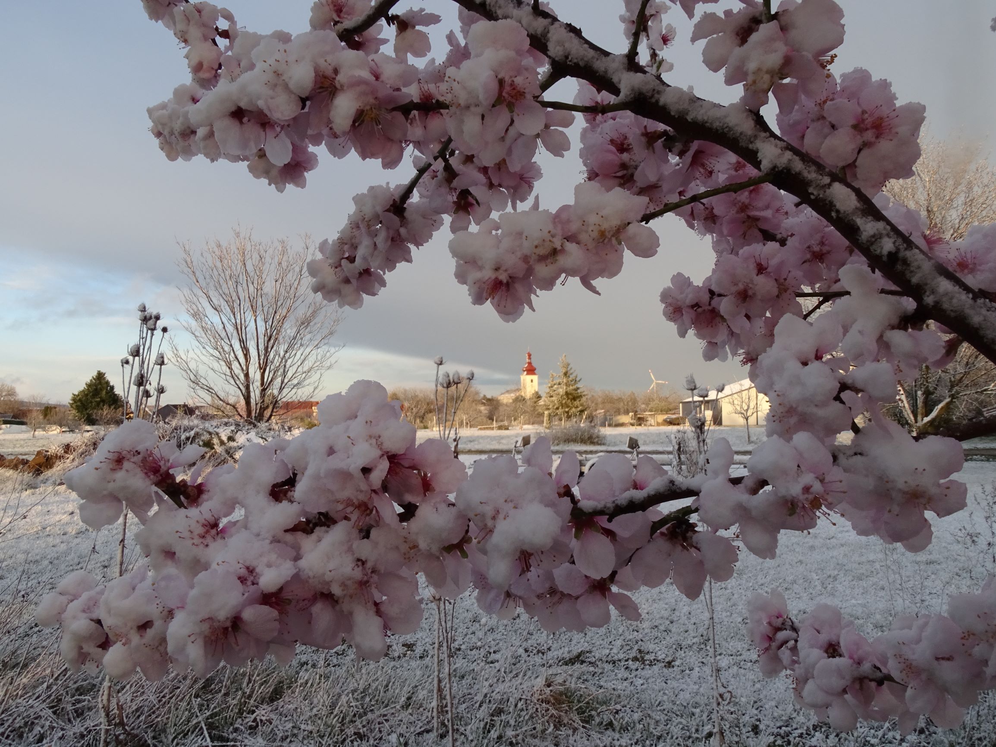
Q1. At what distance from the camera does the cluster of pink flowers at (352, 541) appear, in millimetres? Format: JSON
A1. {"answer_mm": 386}

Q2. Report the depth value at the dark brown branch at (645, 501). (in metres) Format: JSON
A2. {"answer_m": 0.417}

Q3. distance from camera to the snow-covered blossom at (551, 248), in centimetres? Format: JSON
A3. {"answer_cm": 42.4}

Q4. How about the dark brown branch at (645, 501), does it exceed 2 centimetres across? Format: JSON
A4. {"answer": false}

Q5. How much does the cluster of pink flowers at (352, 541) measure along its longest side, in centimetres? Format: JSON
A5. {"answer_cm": 41.5}

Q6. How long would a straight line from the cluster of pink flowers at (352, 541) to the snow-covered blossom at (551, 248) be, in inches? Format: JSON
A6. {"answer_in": 8.5}

